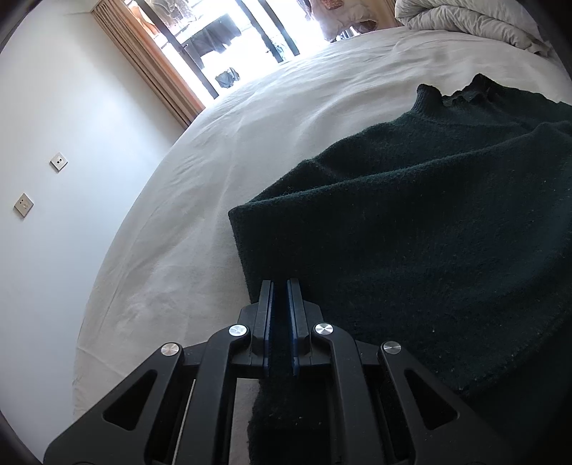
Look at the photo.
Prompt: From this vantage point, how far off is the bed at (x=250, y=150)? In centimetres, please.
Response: 28.0

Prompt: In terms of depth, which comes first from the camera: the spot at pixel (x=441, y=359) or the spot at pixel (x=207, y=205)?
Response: spot at pixel (x=441, y=359)

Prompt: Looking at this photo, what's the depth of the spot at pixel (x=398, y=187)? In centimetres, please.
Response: 11.3

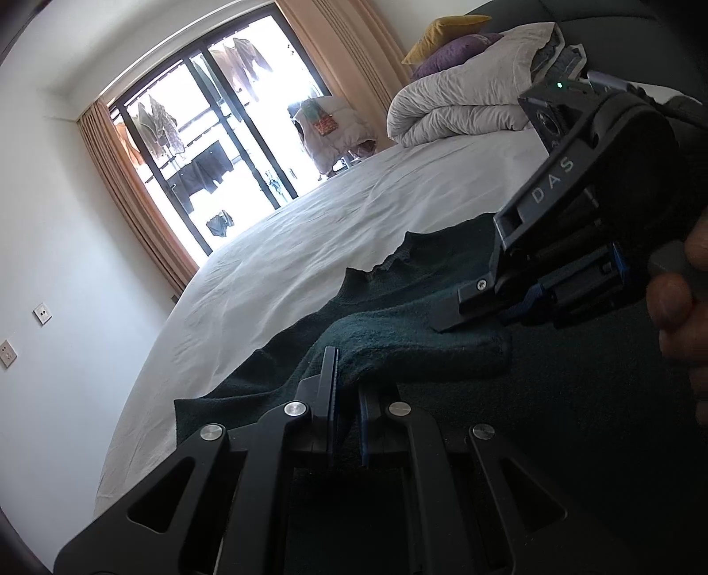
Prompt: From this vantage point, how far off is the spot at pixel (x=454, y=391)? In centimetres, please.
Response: 15.8

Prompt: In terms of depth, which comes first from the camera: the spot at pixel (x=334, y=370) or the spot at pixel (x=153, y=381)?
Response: spot at pixel (x=334, y=370)

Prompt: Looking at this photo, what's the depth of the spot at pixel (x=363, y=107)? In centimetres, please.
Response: 192.9

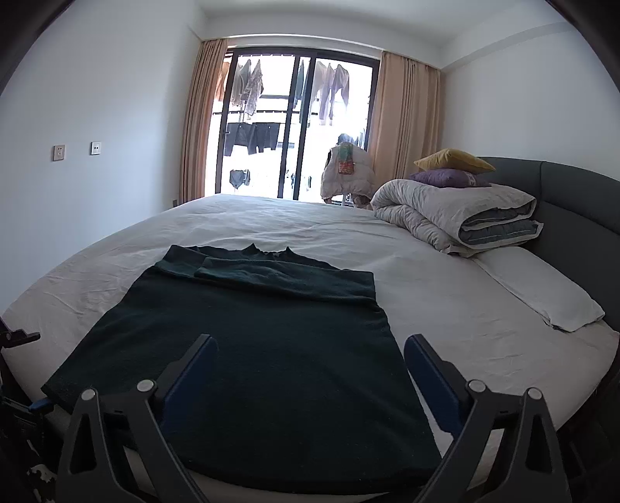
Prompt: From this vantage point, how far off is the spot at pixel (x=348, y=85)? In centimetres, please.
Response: 223.0

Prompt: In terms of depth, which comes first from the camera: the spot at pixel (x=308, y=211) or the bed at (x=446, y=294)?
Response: bed at (x=446, y=294)

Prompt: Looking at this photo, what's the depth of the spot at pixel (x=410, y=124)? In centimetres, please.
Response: 205.1

